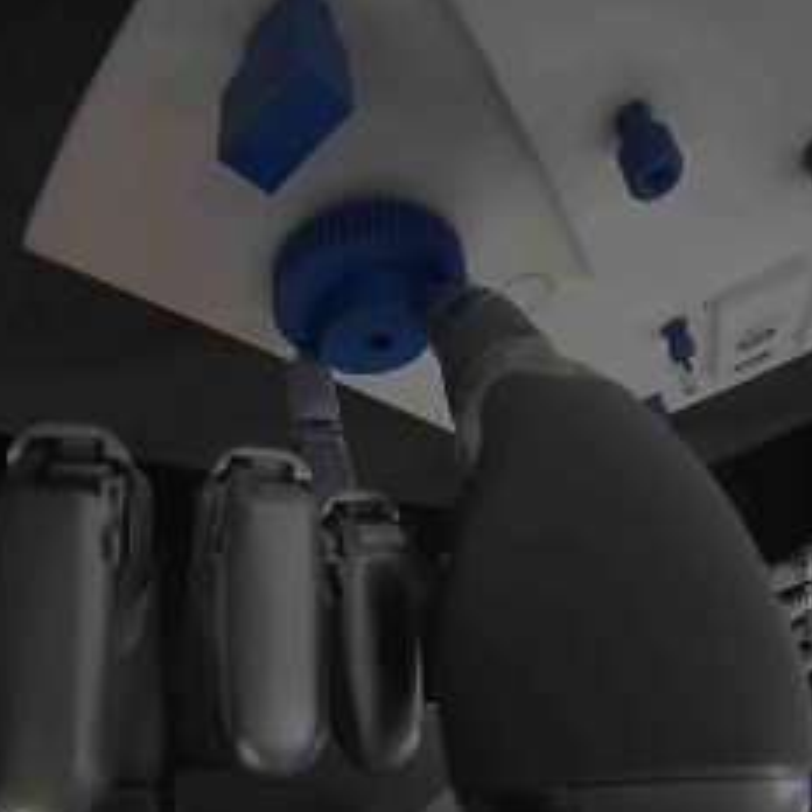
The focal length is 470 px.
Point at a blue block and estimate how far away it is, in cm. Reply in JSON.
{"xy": [285, 85], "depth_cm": 6.2}
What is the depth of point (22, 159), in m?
0.08
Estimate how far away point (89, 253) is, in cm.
10.8
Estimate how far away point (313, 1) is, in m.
0.07
